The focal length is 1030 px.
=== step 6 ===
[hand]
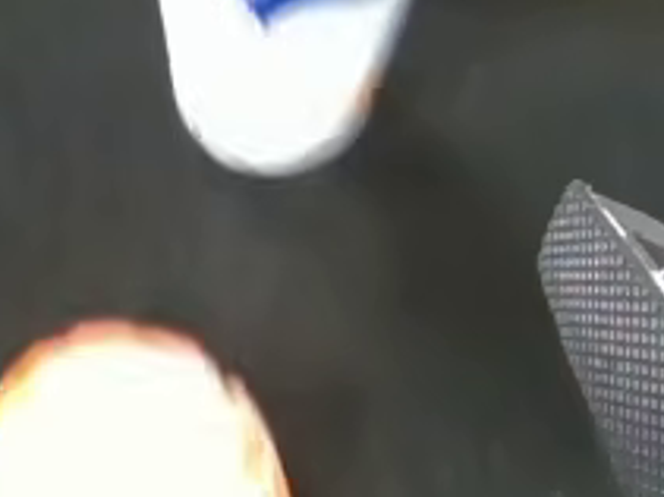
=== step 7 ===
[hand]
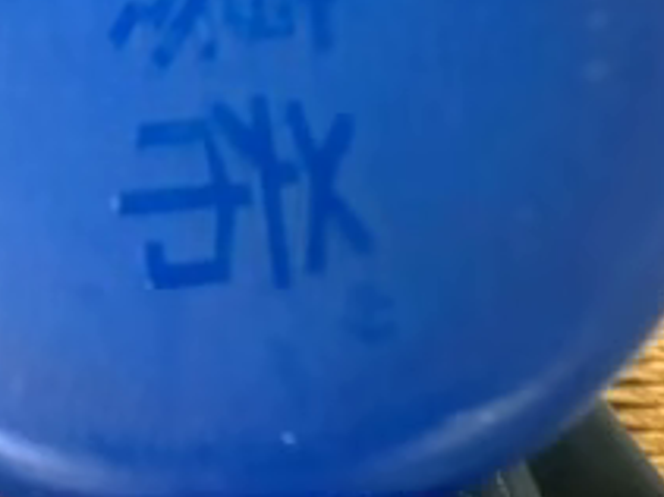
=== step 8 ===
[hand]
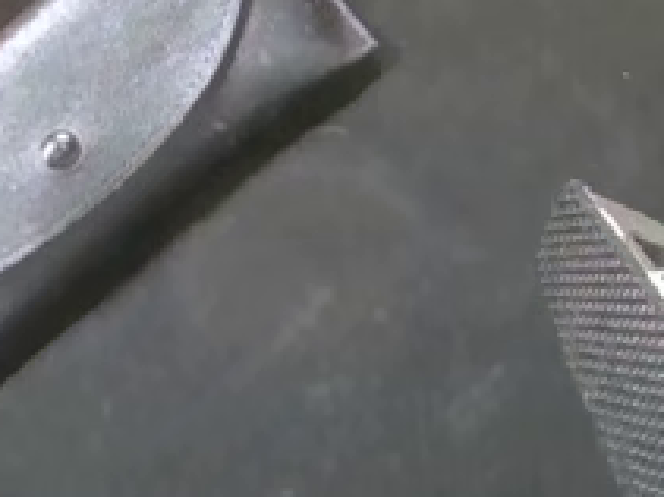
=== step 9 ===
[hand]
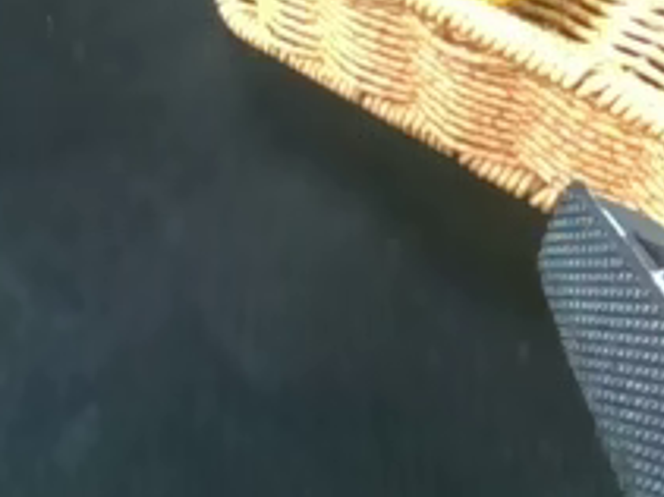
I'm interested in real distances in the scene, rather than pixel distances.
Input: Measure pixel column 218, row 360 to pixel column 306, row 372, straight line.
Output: 24 millimeters
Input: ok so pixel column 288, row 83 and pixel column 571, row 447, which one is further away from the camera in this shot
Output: pixel column 288, row 83
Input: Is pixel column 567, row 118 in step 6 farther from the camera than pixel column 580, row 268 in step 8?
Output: yes
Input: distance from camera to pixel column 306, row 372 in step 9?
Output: 277 millimeters
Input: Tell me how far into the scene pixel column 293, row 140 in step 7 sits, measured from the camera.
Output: 58 millimeters
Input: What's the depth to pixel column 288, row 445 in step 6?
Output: 252 millimeters
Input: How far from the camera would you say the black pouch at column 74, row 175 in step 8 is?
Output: 255 millimeters
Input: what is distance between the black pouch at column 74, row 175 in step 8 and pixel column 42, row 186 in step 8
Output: 9 millimeters
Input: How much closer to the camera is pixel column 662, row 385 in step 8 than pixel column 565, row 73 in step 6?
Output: 158 millimeters
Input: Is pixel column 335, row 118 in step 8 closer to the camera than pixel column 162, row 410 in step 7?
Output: no
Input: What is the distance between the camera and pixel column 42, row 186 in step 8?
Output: 255 millimeters
